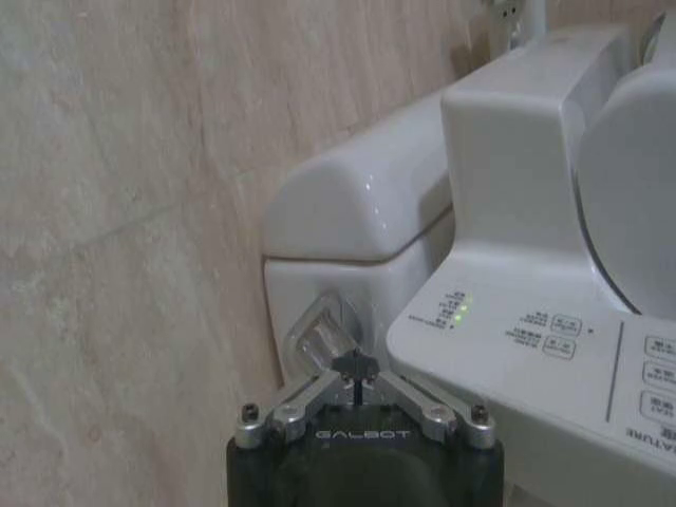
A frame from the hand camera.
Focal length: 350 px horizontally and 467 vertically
How far does pixel (116, 191) lie from the point of view of this shot? Roughly is fine.
=> 24 cm
Report the depth value at pixel (620, 486). Roughly is fine.
=> 13 cm
For this image, determine the depth of pixel (77, 470). Roughly is fine.
=> 22 cm
Depth-wise, which is further back, pixel (377, 444) or pixel (52, 76)?
=> pixel (52, 76)
